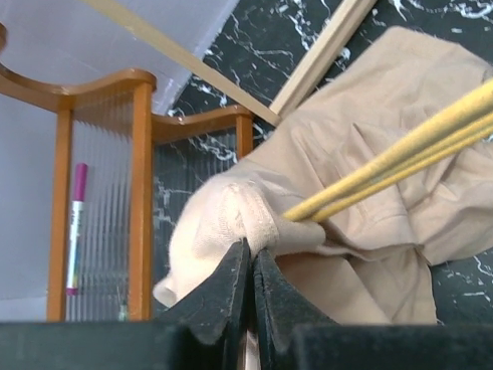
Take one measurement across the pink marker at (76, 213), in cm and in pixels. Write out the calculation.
True size: about 14.1 cm
Opposite edges: (70, 295), (81, 163)
Apparent size = sqrt((81 - 70)^2 + (295 - 163)^2) = 132 px
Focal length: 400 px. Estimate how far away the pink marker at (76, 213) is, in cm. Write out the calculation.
Depth = focal length * true size / apparent size = 400 * 14.1 / 132 = 42.7 cm
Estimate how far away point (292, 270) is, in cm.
22.5
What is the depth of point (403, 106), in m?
0.404
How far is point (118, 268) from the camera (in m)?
0.398
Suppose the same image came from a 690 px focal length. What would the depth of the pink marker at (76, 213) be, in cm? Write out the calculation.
Depth = focal length * true size / apparent size = 690 * 14.1 / 132 = 73.7 cm
